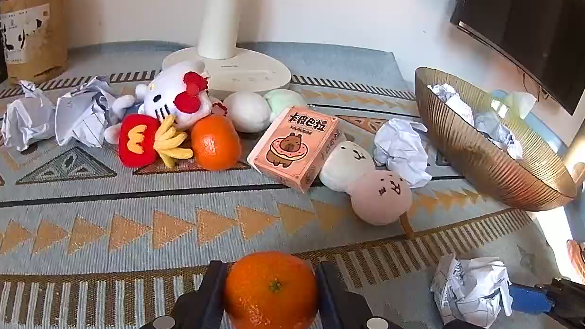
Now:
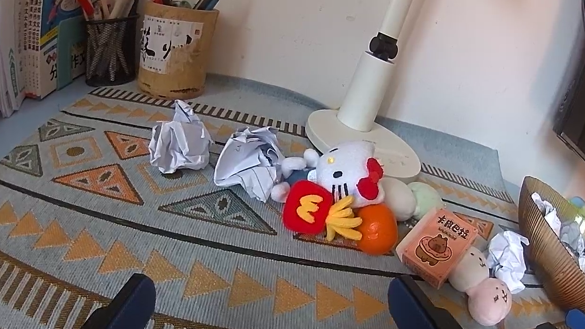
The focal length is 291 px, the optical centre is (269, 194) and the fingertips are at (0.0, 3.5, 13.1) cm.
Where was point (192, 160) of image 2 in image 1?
[38, 130]
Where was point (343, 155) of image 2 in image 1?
[163, 78]
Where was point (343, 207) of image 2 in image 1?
[166, 128]
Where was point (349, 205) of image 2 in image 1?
[172, 125]
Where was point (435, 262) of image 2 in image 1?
[289, 163]
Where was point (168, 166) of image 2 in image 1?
[22, 143]
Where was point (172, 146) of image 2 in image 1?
[20, 124]
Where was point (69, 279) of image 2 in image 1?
out of view
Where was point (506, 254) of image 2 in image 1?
[395, 143]
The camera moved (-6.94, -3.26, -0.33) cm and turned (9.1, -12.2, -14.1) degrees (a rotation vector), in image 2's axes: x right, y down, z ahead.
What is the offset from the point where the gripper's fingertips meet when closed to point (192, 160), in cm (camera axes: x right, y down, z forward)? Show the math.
Same point in image 1: (38, 130)
Lens distortion: too large to triangulate
Depth by eye ≈ 22.3 cm
Right of the camera = (x − centre x) × depth / focal length = (192 − 269) × 22.3 / 291 = -5.9 cm
Down from the camera = (y − centre y) × depth / focal length = (160 − 194) × 22.3 / 291 = -2.6 cm
Offset = (right, down, depth) − fingertips = (-5.9, -2.6, 22.3) − (0.0, 3.5, 13.1) = (-5.9, -6.1, 9.2) cm
Between the fingers? no
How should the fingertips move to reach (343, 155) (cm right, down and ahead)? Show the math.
Same point in image 1: (163, 78)
Lens distortion: too large to triangulate
Depth by eye ≈ 20.7 cm
Right of the camera = (x − centre x) × depth / focal length = (343 − 269) × 20.7 / 291 = 5.3 cm
Down from the camera = (y − centre y) × depth / focal length = (155 − 194) × 20.7 / 291 = -2.8 cm
Offset = (right, down, depth) − fingertips = (5.3, -2.8, 20.7) − (0.0, 3.5, 13.1) = (5.3, -6.3, 7.6) cm
Between the fingers? no
